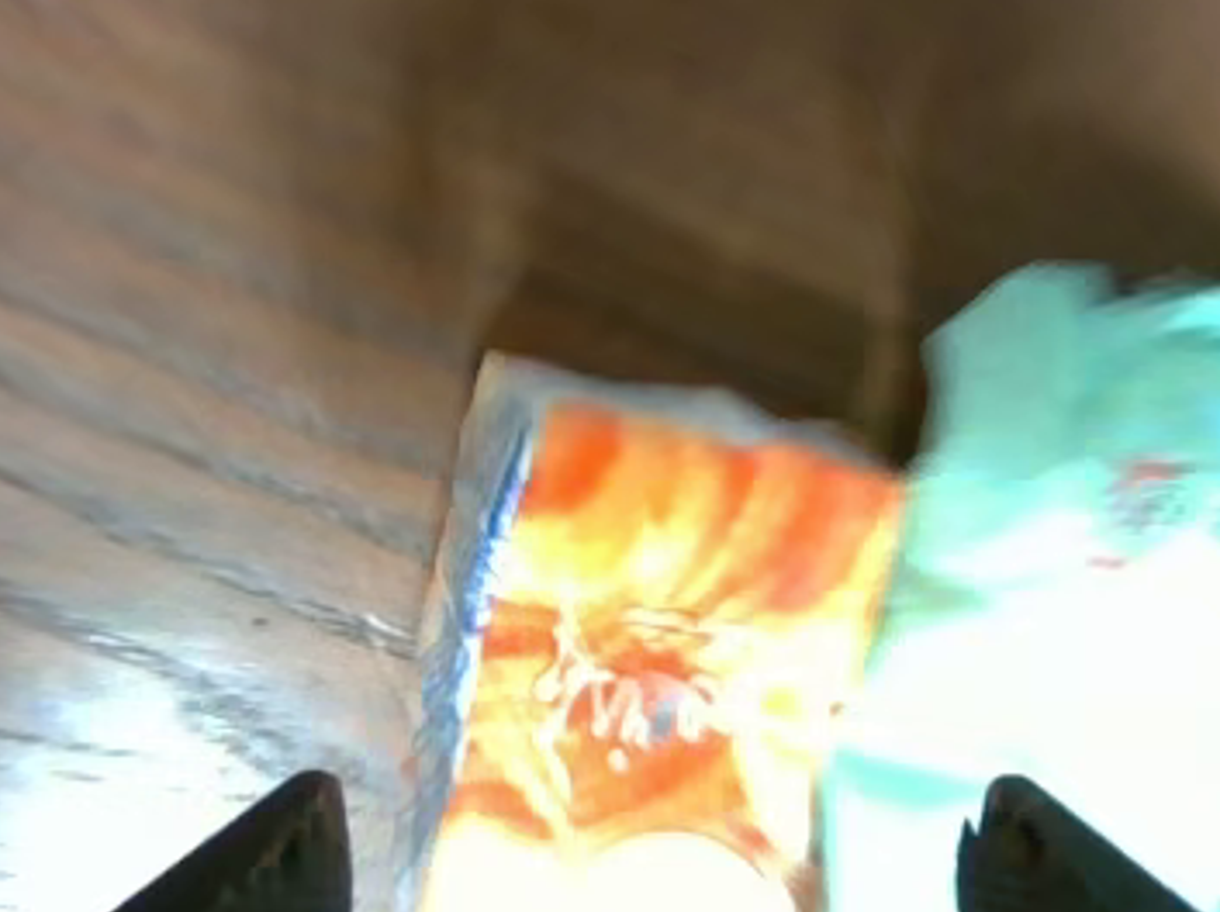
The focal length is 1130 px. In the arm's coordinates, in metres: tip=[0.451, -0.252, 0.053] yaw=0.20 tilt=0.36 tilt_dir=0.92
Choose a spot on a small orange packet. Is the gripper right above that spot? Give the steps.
Small orange packet: at (668, 530)
Where the gripper would land: (569, 692)
Offset right in the image ≈ 0.012 m
Offset up in the image ≈ 0.017 m
Image right, in the arm's axes = (cos(yaw), sin(yaw)) = (cos(0.20), sin(0.20)) = (0.980, 0.199)
Image up, in the arm's axes = (-sin(yaw), cos(yaw)) = (-0.199, 0.980)
Move = offset right · image right + offset up · image up = 0.012 · (0.980, 0.199) + 0.017 · (-0.199, 0.980) = (0.008, 0.019) m
Target = tip + move = (0.451, -0.252) + (0.008, 0.019) = (0.459, -0.233) m
Distance to move = √(0.008² + 0.019²) = 0.021 m
Lined up (within 0.02 m)? 0.021 ≥ 0.02, so no
